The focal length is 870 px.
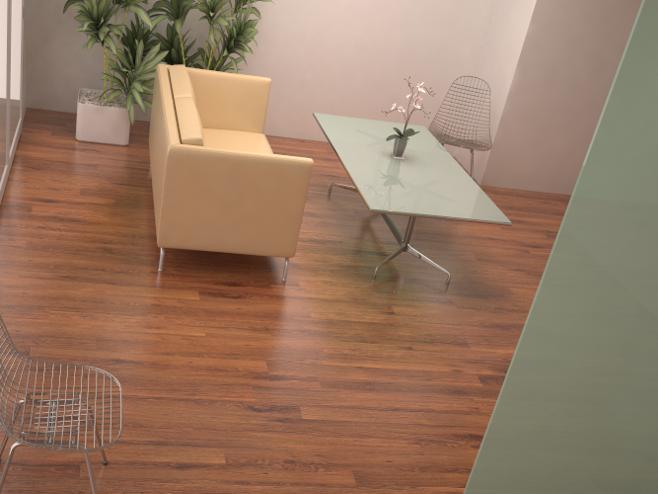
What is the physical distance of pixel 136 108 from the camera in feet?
25.3

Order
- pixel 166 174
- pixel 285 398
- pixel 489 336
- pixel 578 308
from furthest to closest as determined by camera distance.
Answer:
pixel 489 336 > pixel 166 174 > pixel 285 398 > pixel 578 308

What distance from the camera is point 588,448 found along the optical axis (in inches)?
150

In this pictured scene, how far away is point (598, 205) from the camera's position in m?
3.26

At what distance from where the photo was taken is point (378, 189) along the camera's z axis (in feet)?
18.7

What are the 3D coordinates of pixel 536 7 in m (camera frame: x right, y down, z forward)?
(1.65, -1.90, 7.33)

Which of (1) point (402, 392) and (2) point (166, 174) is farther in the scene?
(2) point (166, 174)

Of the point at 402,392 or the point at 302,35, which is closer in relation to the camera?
the point at 402,392

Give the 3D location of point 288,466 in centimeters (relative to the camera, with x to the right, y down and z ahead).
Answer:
(-18, 99, 385)

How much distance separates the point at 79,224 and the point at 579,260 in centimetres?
346

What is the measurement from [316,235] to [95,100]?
230 cm

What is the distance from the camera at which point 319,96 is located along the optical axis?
26.3 ft

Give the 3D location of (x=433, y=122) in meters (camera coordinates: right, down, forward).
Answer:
(0.97, -1.15, 8.37)

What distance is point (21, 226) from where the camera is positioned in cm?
546

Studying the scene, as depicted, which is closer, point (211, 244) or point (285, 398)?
point (285, 398)

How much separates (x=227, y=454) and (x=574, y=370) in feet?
5.04

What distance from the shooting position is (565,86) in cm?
769

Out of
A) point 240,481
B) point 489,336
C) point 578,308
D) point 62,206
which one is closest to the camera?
point 578,308

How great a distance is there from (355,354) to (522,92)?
3.66m

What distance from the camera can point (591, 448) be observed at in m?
3.81

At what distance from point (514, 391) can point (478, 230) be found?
346 centimetres

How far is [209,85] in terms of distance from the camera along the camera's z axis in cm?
658

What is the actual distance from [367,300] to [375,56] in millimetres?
3204
